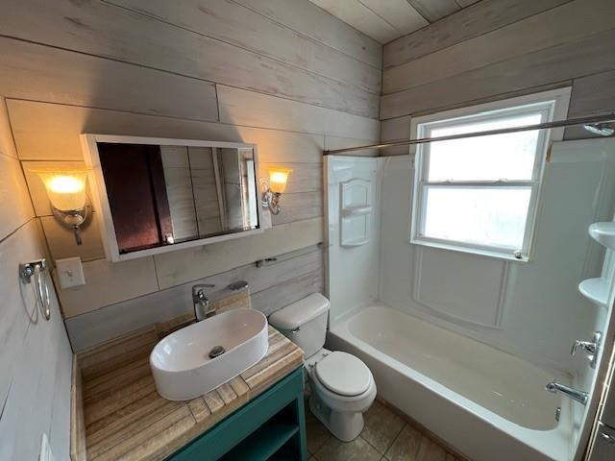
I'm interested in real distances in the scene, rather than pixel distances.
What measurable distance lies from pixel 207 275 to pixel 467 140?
202 centimetres

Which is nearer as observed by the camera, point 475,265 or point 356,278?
point 475,265

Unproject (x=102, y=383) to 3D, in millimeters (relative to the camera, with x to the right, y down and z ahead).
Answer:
(-840, 628, 1041)

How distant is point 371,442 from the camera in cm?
156

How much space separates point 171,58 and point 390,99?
5.49 feet

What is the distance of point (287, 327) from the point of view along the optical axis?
1.59m

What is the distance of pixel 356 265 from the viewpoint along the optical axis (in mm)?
2209

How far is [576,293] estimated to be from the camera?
5.01 feet

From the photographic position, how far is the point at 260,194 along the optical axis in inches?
55.5

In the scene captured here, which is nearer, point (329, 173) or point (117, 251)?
point (117, 251)

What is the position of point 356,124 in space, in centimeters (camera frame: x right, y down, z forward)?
(38, -83, 200)

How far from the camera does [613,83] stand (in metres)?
1.30

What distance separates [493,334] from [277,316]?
1605mm

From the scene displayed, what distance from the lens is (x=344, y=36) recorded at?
5.83ft

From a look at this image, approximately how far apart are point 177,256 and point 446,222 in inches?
77.7

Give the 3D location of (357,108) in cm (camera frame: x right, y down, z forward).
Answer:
(39, -96, 199)

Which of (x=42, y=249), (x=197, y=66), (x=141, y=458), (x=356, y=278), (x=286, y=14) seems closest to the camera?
(x=141, y=458)

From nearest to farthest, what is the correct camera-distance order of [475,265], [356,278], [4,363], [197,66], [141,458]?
[4,363]
[141,458]
[197,66]
[475,265]
[356,278]

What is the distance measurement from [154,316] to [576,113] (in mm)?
2474

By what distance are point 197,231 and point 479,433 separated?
5.87 ft

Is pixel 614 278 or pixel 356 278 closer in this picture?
pixel 614 278

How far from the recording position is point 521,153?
1.68 metres

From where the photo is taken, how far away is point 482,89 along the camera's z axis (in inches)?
66.1
